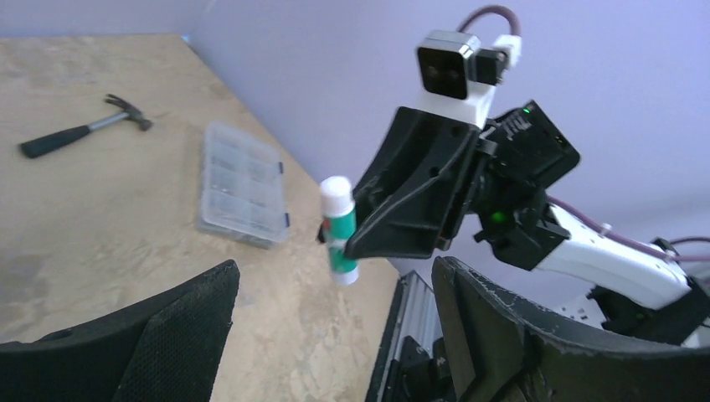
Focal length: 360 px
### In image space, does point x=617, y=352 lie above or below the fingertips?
below

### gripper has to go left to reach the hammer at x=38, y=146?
yes

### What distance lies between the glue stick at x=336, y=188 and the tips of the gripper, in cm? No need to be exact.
around 6 cm

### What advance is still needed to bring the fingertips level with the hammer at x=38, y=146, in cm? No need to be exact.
around 24 cm

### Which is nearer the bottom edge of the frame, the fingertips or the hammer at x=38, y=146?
the fingertips

